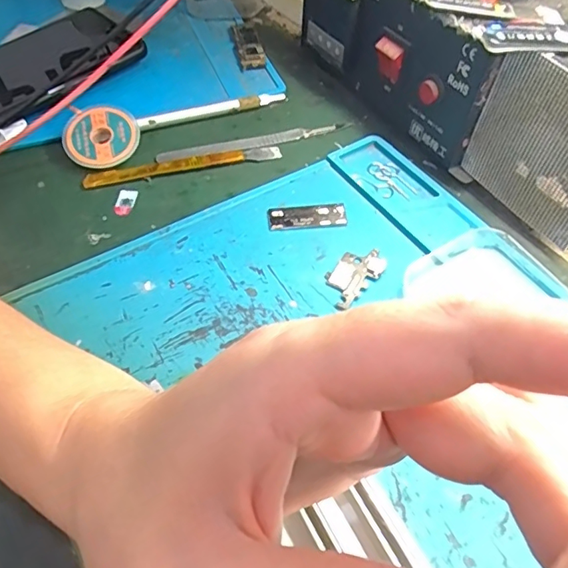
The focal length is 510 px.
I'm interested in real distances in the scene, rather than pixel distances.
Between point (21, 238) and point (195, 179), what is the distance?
0.334 ft

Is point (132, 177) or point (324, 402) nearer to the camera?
point (324, 402)

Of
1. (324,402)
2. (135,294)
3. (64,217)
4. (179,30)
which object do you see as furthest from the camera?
(179,30)

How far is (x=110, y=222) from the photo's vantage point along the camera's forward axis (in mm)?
291

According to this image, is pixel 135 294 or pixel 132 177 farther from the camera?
pixel 132 177

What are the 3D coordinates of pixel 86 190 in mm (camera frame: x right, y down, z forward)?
(-115, -55, 301)

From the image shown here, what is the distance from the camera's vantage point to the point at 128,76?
0.370 m

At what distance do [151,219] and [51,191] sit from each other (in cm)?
6.3

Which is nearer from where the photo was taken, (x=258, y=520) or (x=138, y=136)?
(x=258, y=520)

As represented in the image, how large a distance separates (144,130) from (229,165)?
0.061 m

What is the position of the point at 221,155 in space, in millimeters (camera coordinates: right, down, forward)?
(-39, -80, 318)

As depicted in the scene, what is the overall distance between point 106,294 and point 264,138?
0.143 m

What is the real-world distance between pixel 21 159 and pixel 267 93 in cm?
16.4

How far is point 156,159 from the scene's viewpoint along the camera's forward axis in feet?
1.037

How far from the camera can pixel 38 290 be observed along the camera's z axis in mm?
257

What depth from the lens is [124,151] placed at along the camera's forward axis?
12.16 inches

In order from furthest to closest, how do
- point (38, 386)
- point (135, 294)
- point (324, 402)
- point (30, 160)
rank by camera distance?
point (30, 160) > point (135, 294) > point (38, 386) > point (324, 402)

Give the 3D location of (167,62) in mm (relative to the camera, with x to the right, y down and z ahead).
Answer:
(-84, -160, 371)

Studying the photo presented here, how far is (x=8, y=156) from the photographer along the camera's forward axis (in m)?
0.317

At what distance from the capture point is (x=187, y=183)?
30.9 cm

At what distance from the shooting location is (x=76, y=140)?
1.010ft

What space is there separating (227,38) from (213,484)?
0.365 meters

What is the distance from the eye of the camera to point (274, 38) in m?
0.397
